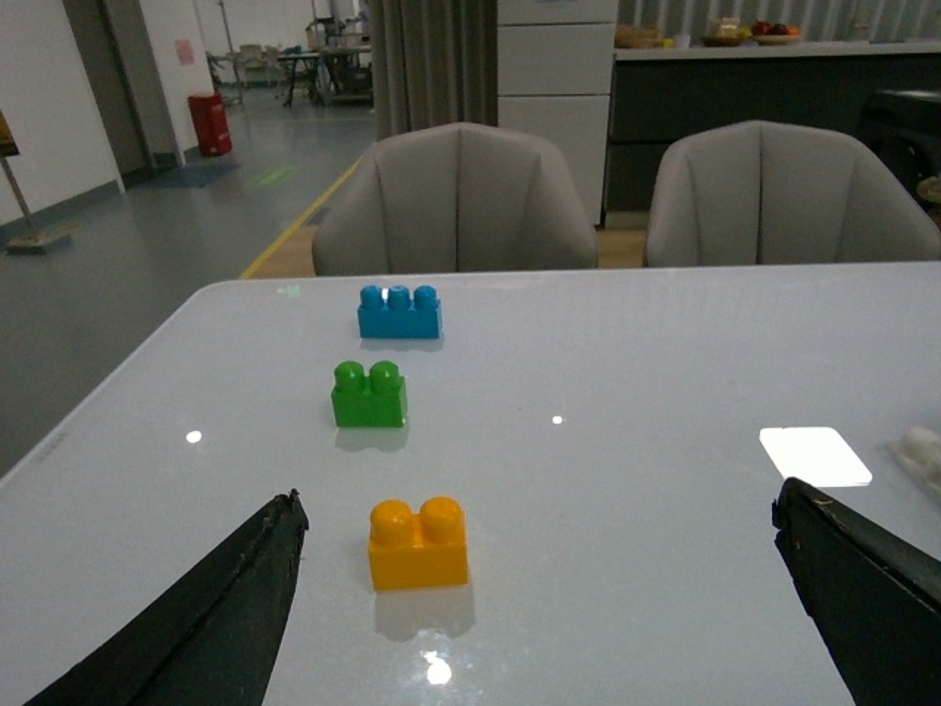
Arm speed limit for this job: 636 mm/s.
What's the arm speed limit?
The arm speed limit is 636 mm/s.
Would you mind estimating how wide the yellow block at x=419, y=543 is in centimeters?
6.2 cm
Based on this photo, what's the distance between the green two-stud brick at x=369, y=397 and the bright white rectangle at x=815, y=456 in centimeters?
38.8 cm
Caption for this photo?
Three colourful toy bricks sit on a glossy white table in front of two grey chairs.
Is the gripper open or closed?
The gripper is open.
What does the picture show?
It shows a gripper's view of a shiny white table with a few toy bricks on it, with chairs and a room behind.
